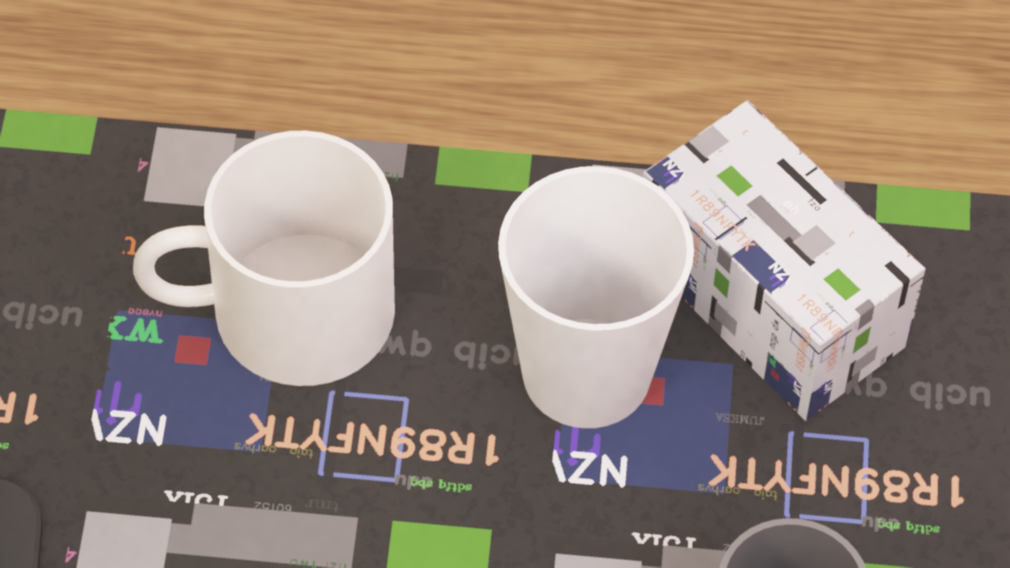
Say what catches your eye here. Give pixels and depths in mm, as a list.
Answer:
- mug [291,235]: 1609 mm
- box [787,261]: 1525 mm

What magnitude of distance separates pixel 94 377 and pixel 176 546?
0.102 m

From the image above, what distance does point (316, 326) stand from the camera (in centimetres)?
152.3

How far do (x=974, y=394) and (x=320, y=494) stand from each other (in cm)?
32.2

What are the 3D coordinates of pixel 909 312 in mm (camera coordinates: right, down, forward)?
(195, 14, 1552)

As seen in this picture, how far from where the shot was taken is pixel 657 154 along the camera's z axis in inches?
106.95

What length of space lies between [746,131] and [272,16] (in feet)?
4.176

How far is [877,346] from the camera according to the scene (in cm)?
155.6

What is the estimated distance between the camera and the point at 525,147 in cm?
271.8

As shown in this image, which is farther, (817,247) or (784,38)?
(784,38)

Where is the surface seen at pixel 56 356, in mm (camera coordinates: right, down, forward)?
(-219, 35, 1574)

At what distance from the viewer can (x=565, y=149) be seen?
271.8 centimetres

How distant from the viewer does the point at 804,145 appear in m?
2.724

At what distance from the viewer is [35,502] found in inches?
59.88

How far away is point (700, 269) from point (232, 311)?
0.227m

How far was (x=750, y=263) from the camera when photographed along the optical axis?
4.999 feet

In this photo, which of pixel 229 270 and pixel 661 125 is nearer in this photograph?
pixel 229 270
